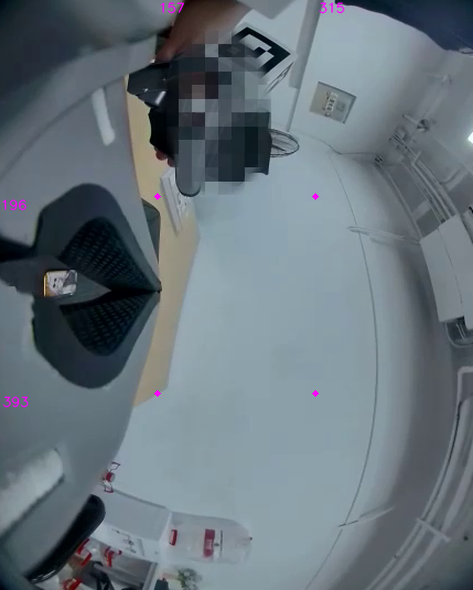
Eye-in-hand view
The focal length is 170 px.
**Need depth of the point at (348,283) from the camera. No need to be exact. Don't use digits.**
one hundred seven centimetres

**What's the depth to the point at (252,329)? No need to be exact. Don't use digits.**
ninety-five centimetres

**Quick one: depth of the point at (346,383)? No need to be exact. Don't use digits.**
eighty-five centimetres

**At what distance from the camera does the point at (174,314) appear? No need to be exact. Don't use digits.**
eighty-six centimetres

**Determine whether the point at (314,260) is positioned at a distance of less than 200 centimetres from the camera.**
yes

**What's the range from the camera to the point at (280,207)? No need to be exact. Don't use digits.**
one hundred twenty-seven centimetres

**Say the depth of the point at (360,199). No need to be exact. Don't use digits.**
one hundred forty-one centimetres

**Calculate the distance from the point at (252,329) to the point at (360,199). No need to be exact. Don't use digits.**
one hundred eighty-two centimetres

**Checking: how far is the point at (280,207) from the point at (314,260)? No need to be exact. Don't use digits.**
fifty-four centimetres

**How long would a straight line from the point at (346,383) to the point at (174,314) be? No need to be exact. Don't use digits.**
one hundred eleven centimetres

